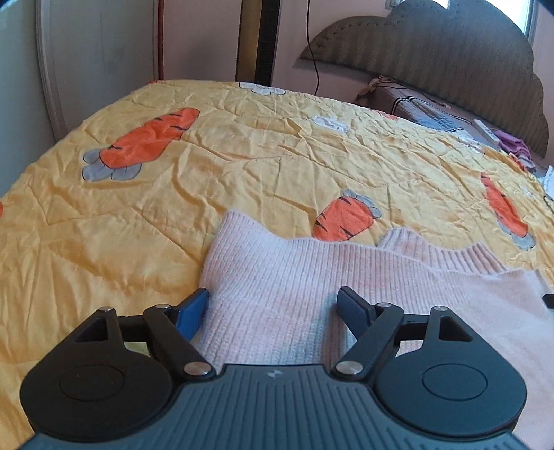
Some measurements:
How much larger is the depth of the point at [270, 17] than that of the point at [348, 339]? In centimeters, please. Reply in plain English.
The depth of the point at [270, 17] minus the depth of the point at [348, 339] comes out to 46.9cm.
Where along the depth axis is the point at [385, 110], counting from the camera? In centimeters, please. Reply in plain English.
The point at [385, 110] lies at roughly 92.7cm from the camera.
The point at [421, 130] to the point at [422, 82], how far? In centimeters, please. Reply in plain English.
In the real scene, the point at [421, 130] and the point at [422, 82] are separated by 88.4cm, point to point.
Tell me which of the point at [421, 130] and the point at [171, 116] sits nearer to the lens. Reply in plain English.
Comparing the point at [421, 130] with the point at [171, 116], the nearer to the camera is the point at [171, 116].
Is the gap between the camera and the point at [422, 82] smaller than 200cm? (Y/N)
Y
Camera distance of the point at [323, 93]? In centimeters, please. Reply in plain English.
Measured from the camera, the point at [323, 93] is 116.4cm away.
what's the real distance the point at [348, 339] to the point at [323, 93]
In centimeters, please. Reply in plain English.
The estimated distance from the point at [323, 93] to the point at [348, 339] is 129.3cm.
